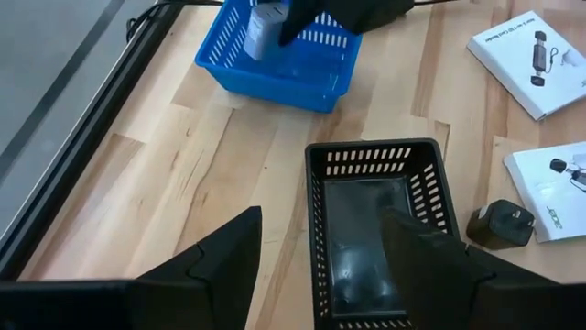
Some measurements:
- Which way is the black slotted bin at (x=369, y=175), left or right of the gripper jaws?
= right
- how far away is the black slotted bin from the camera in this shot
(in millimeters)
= 289
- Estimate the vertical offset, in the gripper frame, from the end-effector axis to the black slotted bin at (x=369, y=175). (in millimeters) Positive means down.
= 50
